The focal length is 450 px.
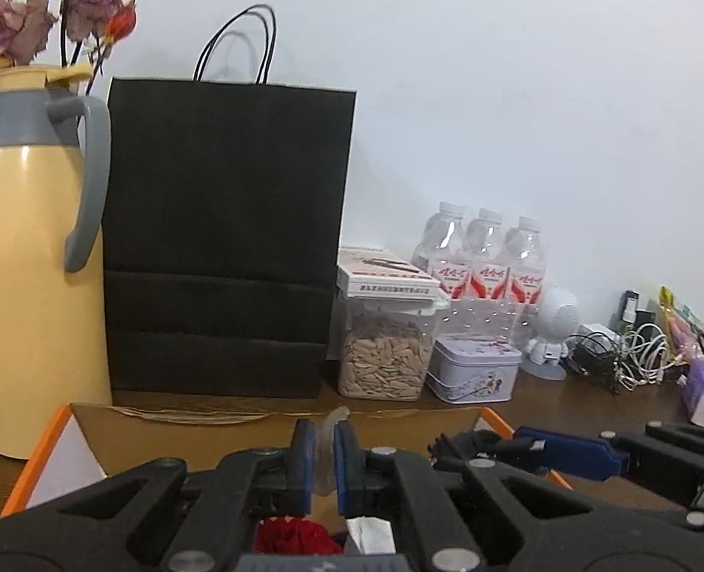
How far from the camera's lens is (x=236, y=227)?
0.44 metres

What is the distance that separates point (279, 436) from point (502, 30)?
2.010 ft

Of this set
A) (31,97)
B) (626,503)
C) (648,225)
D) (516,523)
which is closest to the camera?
(516,523)

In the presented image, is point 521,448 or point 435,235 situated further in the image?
point 435,235

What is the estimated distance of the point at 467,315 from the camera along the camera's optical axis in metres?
0.59

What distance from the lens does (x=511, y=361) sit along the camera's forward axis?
1.745ft

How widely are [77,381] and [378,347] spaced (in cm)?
30.6

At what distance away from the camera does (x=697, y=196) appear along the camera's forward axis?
2.385ft

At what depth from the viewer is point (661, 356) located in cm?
65.7

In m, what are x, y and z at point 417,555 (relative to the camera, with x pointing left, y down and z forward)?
(-0.011, 0.042, 0.061)

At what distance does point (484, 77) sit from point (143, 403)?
1.979 feet

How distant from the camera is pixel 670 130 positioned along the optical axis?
673 millimetres

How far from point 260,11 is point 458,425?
0.52 meters

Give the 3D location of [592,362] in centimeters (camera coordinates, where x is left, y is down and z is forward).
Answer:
(-38.7, 11.5, 64.4)

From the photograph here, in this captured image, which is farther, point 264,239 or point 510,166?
point 510,166

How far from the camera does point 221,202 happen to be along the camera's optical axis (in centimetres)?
43.3

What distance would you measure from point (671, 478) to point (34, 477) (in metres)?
0.31

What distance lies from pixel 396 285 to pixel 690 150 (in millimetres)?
750

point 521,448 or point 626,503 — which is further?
point 626,503

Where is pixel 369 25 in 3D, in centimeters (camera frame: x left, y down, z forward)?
(-2.8, -34.3, 52.3)

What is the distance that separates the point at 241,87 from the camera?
1.356ft

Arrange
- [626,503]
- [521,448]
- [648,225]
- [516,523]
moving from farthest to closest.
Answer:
[648,225]
[626,503]
[521,448]
[516,523]

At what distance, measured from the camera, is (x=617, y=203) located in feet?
2.23
